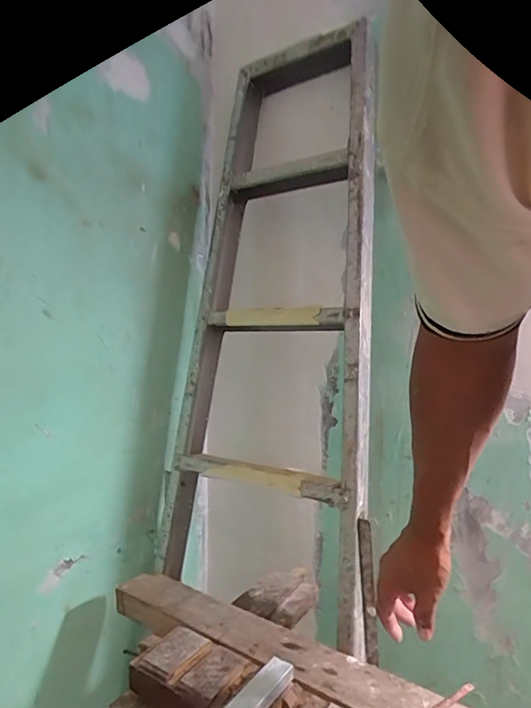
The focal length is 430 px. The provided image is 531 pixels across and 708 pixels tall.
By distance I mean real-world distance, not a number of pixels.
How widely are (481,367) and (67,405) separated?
91.0 cm

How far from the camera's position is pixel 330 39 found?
3.421 ft

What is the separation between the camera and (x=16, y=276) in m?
0.803

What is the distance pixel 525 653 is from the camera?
0.871m

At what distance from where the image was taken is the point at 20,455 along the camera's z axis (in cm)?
87.7

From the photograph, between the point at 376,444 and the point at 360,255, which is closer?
the point at 360,255

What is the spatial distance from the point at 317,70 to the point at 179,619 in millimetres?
1253

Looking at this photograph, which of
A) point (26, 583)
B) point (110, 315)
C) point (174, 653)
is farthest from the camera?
point (110, 315)

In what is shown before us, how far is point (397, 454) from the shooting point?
1.017 metres

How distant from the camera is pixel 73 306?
95.6 cm

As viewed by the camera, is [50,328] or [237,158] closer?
[50,328]

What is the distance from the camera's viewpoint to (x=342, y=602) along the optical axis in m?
0.769

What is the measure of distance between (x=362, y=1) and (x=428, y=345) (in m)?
1.050

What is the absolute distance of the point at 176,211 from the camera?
1111 mm

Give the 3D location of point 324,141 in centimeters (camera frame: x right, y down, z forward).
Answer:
(14.6, -53.0, 107.7)

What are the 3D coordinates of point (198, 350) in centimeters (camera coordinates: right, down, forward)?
(-16.3, -0.9, 104.7)

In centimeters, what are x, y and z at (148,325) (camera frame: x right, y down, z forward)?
(-30.7, -7.4, 113.2)

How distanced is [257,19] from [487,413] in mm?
1040

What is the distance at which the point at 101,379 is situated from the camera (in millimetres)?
1088

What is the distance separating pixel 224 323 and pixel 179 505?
45.3 centimetres

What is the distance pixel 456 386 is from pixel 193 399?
72.3 cm

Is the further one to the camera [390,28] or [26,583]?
[390,28]

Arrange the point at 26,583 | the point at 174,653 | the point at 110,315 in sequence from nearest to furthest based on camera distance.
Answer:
the point at 174,653, the point at 26,583, the point at 110,315
